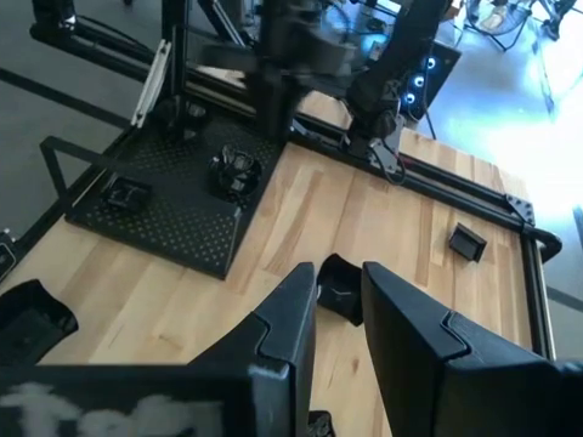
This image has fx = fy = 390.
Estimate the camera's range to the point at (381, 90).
62.5 centimetres
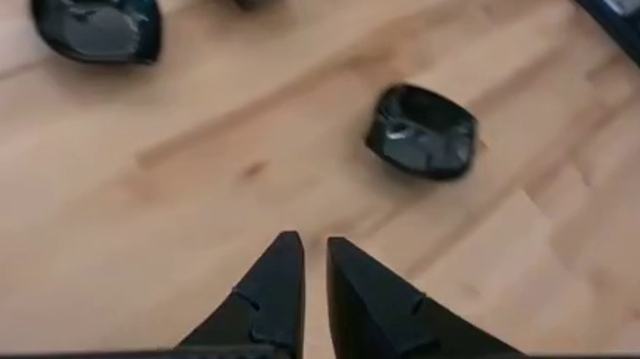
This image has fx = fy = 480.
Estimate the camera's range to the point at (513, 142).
44.5 centimetres
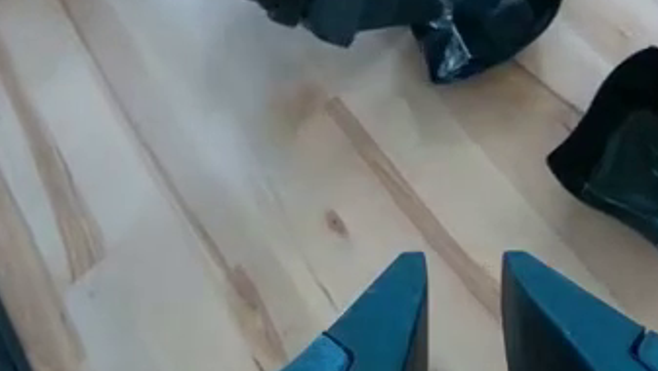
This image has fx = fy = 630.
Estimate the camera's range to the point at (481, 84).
37.0 centimetres
